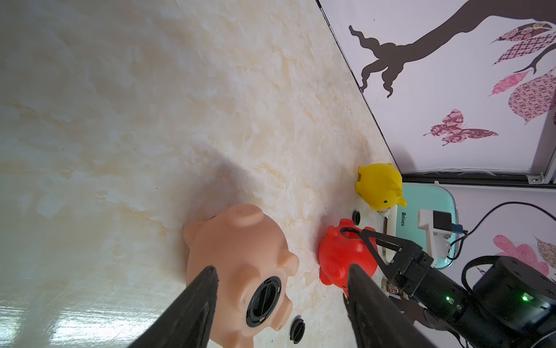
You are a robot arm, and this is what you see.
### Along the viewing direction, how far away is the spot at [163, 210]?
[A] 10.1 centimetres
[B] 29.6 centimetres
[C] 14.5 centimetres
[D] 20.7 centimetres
D

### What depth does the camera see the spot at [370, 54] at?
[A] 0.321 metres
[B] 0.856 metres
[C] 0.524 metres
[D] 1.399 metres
C

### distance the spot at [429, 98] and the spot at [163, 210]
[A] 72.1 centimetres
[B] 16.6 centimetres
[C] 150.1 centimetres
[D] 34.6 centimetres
A

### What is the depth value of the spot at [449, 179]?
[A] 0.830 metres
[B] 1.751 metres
A

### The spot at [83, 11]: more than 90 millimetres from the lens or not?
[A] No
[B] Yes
B

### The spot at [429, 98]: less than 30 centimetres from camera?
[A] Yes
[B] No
B

